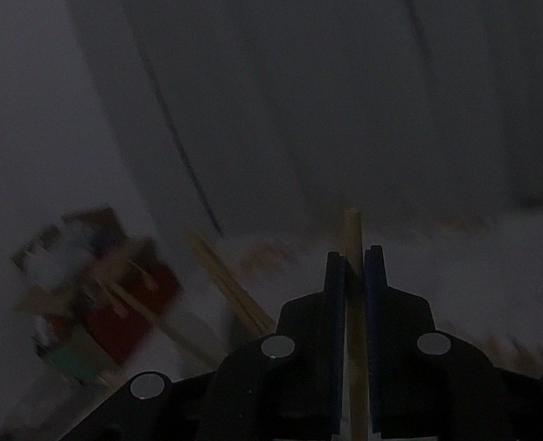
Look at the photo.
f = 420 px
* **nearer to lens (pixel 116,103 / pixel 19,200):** pixel 116,103
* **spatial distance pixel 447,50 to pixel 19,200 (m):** 1.66
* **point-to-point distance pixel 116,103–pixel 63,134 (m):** 0.27
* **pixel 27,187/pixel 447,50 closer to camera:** pixel 447,50
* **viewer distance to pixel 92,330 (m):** 1.30
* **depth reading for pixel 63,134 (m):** 1.38
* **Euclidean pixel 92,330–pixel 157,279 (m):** 0.29
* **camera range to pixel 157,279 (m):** 1.42
